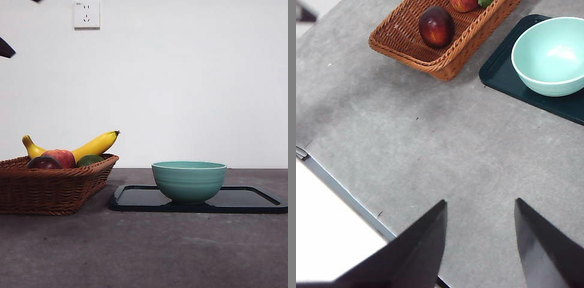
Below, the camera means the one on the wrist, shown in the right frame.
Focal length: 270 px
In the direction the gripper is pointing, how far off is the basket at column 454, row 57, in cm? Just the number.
32.7

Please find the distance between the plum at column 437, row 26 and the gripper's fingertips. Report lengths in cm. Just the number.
41.0

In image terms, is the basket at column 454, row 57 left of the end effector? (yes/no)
yes

